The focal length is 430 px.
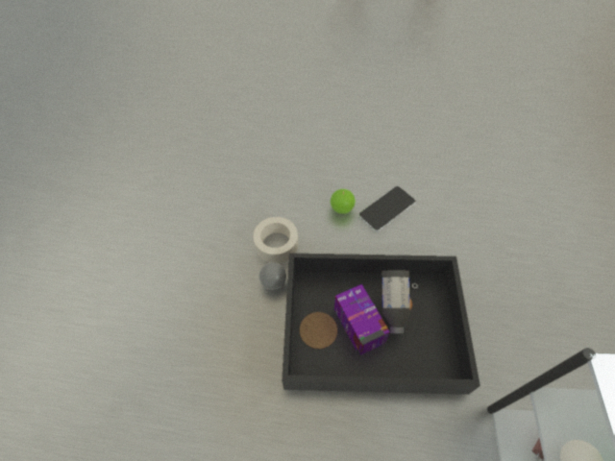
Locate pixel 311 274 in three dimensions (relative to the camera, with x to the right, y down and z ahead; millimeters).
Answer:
(11, 110, 1092)

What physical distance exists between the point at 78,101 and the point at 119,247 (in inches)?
24.97

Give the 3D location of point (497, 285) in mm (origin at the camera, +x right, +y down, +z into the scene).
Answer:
(470, 137, 1074)

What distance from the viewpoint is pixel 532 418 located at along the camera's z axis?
2.948 feet

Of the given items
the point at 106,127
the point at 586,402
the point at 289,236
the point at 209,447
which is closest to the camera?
the point at 586,402

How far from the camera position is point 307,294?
1.062 metres

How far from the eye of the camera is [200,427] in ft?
2.962

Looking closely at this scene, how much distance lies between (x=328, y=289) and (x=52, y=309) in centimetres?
67.0

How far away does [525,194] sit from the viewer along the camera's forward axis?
1.227 metres

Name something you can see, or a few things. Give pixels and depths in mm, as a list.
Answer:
- phone (386, 208): 1194 mm
- coaster (318, 330): 1007 mm
- box (360, 320): 944 mm
- ball (272, 276): 1023 mm

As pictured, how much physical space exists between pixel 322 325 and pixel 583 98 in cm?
118.5

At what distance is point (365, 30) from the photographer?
166.4 cm

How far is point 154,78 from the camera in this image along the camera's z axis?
59.80 inches

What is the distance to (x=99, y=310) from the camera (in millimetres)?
1047

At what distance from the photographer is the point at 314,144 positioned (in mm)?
1339

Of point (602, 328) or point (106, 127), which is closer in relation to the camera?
point (602, 328)

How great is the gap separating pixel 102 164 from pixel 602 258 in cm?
141.0

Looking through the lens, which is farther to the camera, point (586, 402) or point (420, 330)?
point (420, 330)
